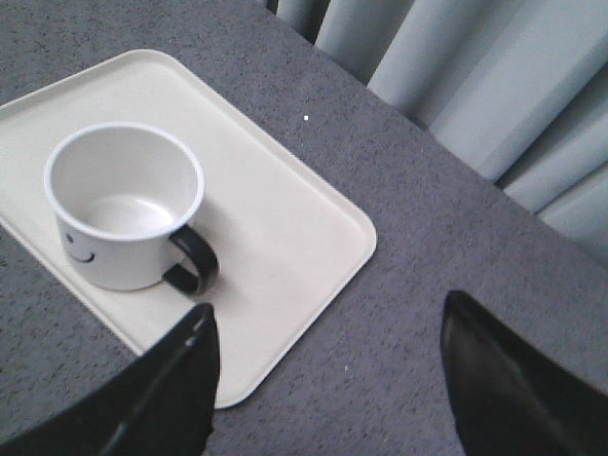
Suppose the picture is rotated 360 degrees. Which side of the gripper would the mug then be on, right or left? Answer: Left.
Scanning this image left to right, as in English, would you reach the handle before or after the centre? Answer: Before.
